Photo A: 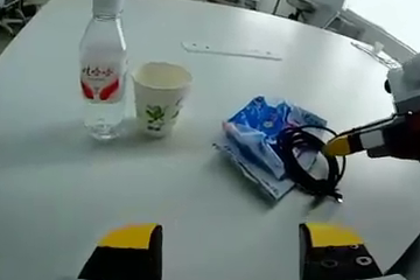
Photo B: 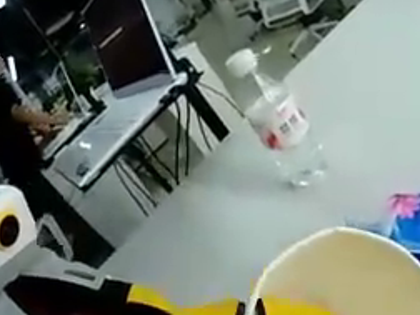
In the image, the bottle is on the right.
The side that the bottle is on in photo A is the left.
